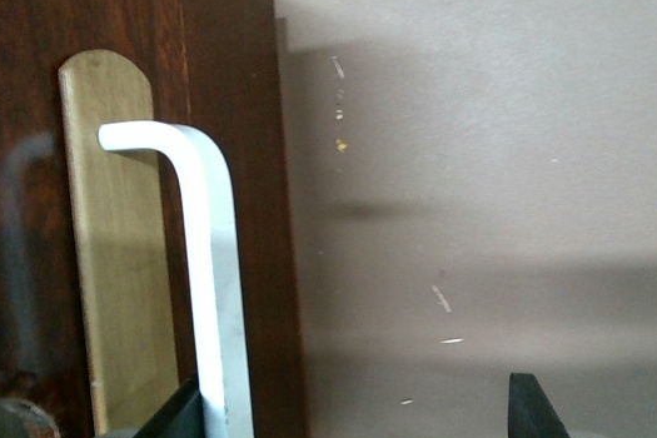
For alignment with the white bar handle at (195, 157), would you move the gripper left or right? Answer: Looks like left.
